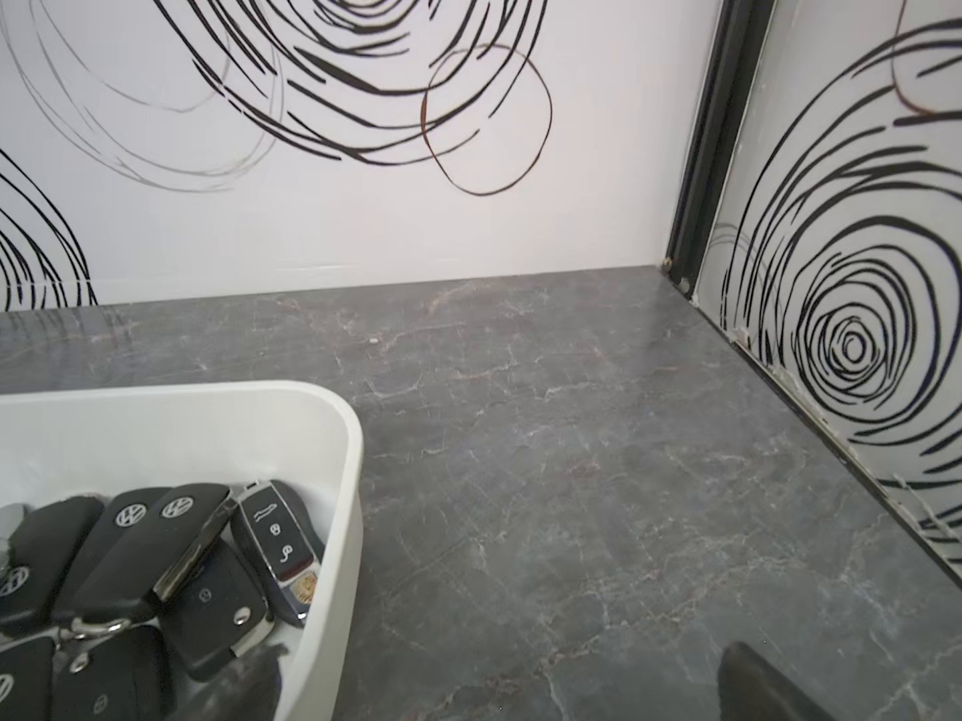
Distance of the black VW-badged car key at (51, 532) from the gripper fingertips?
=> About 240mm.
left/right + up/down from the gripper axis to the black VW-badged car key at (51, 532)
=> Left by 211mm; down by 58mm.
